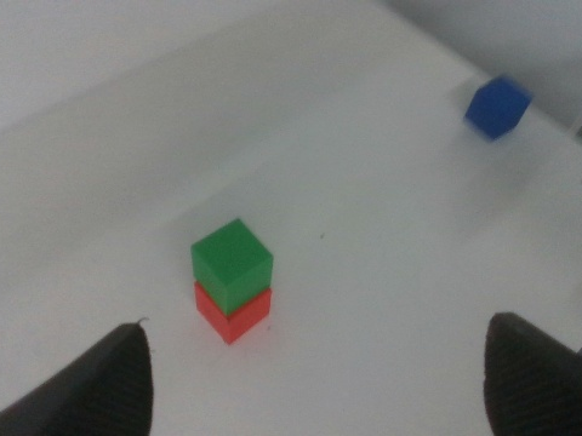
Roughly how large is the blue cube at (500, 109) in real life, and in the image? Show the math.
True size ≈ 6.7 cm
Edges: (479, 89), (516, 125)
Size in the image = sqrt((516 - 479)^2 + (125 - 89)^2) = 52 px
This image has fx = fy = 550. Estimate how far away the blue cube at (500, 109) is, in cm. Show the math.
Distance = focal length * true size / size in the image = 550 * 6.7 / 52 = 70.9 cm
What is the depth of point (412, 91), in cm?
74.4
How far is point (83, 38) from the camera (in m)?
0.641
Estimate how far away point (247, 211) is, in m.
0.615
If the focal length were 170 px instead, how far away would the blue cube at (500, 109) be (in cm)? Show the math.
Distance = focal length * true size / size in the image = 170 * 6.7 / 52 = 21.9 cm
